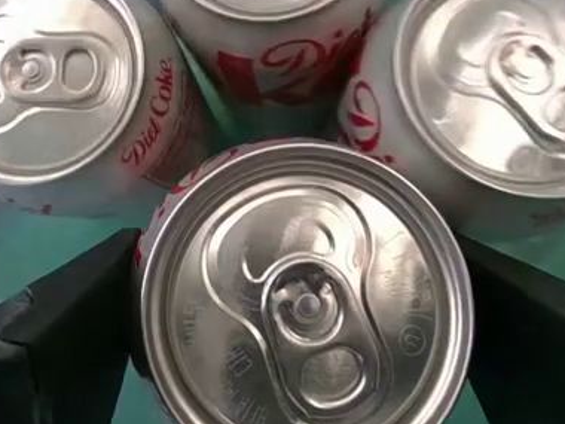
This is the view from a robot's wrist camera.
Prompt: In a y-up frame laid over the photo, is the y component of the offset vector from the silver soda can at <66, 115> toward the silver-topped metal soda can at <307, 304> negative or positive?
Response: Negative.

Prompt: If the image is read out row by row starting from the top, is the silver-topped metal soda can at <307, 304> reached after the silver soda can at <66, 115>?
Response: Yes.

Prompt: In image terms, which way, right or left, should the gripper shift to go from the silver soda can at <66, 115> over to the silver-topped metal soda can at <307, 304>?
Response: Right.

